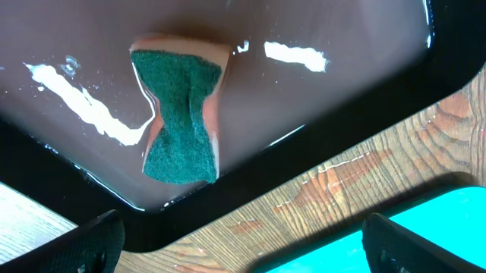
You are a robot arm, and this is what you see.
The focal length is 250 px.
The horizontal offset in the image from the tool tip to the sponge at (x=179, y=64) is 3.1cm left.
The off-center distance of the black tray at (x=38, y=173) from the gripper centerline is 13.2cm left.
Measured along the approach axis, the fingertips are short of the sponge at (x=179, y=64) by 5.5cm.
For the jaws to point directly at the sponge at (x=179, y=64), the camera frame direction is up.
The forward distance from the fingertips along the gripper's pointing direction to the black tray at (x=38, y=173) is 6.0cm.
